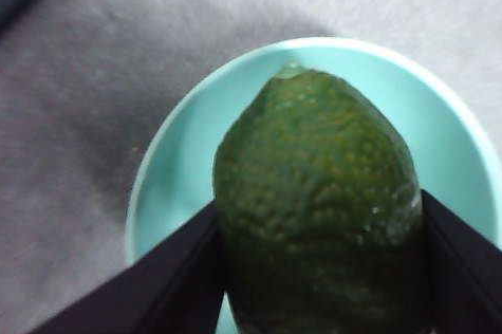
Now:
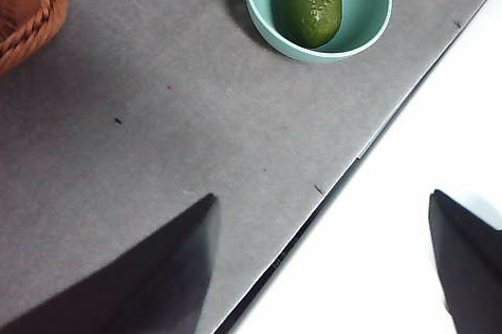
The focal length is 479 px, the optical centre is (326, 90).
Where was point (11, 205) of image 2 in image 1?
out of view
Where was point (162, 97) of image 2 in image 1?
out of view
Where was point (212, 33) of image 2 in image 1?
hidden
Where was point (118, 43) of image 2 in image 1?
out of view
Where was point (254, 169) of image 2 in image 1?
out of view
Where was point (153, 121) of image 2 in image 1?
out of view
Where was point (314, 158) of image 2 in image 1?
out of view
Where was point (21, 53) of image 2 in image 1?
out of view
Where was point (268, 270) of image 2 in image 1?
out of view
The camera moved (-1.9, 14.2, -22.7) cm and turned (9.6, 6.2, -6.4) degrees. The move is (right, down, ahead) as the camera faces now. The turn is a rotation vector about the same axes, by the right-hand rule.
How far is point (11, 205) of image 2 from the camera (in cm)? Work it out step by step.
Same point in image 1: out of view, so can't triangulate
Depth ≈ 31.4 cm
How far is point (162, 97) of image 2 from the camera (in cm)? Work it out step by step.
Same point in image 1: out of view, so can't triangulate
Depth ≈ 36.5 cm
